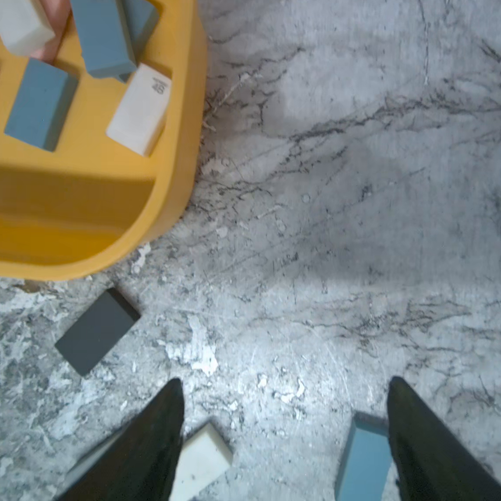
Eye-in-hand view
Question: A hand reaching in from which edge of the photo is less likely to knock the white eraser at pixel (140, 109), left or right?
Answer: right

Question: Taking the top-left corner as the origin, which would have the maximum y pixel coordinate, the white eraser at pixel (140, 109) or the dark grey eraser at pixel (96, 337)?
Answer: the dark grey eraser

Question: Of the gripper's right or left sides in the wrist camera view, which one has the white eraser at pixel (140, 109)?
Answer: left

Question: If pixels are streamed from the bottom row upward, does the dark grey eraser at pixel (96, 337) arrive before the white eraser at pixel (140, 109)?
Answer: yes

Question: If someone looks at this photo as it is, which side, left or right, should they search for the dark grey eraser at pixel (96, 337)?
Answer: left

